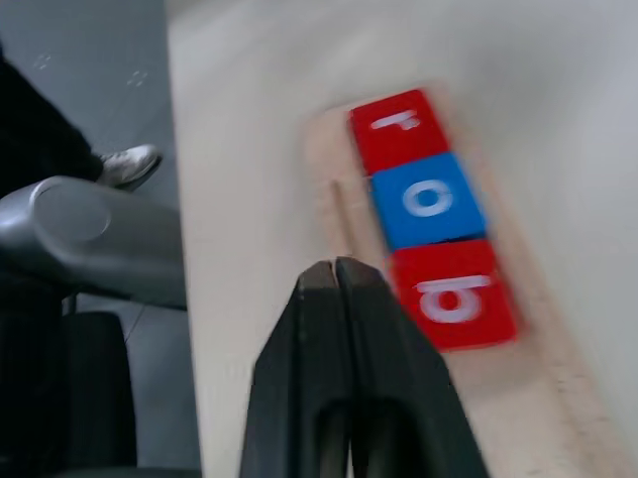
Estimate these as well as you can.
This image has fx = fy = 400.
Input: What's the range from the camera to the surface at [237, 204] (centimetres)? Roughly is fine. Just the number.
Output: 16
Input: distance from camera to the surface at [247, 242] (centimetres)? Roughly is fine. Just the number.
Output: 16
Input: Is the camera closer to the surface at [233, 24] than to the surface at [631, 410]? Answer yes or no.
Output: No
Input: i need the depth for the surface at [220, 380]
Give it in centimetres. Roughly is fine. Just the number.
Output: 14
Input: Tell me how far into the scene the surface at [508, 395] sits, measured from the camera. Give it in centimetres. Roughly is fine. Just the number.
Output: 11
